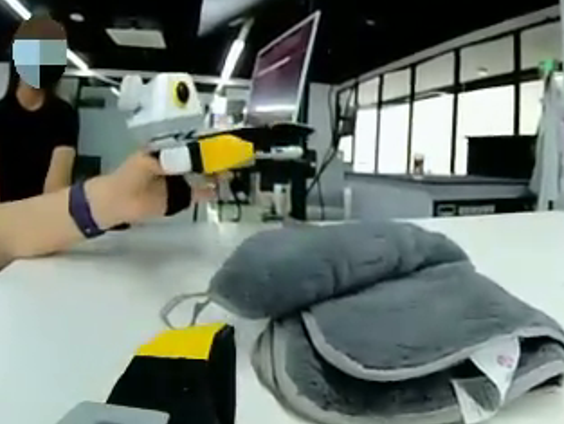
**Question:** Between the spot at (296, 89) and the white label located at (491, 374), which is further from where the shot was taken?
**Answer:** the spot at (296, 89)

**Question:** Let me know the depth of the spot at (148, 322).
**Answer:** 26.9cm

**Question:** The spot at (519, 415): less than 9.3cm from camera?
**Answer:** no

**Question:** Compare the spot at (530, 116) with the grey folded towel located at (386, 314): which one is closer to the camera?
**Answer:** the grey folded towel located at (386, 314)

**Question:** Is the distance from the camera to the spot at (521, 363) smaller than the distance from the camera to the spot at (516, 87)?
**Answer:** yes

